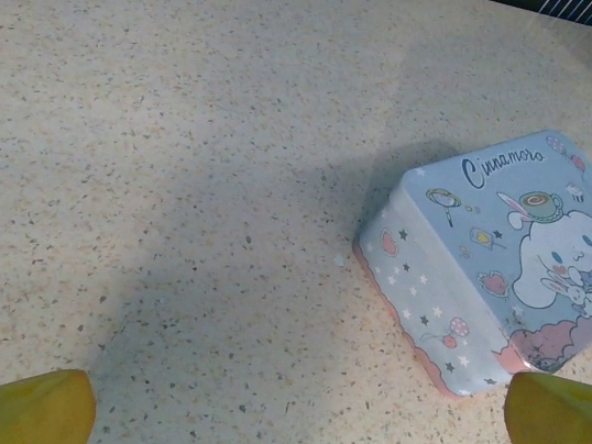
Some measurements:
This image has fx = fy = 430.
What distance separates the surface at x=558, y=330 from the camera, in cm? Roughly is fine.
22
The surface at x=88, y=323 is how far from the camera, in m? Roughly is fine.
0.22
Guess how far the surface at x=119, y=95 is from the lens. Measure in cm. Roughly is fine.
32
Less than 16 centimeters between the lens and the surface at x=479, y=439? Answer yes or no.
no
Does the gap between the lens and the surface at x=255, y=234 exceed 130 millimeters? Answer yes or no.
yes
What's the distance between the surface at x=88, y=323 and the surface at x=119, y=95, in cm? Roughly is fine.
18
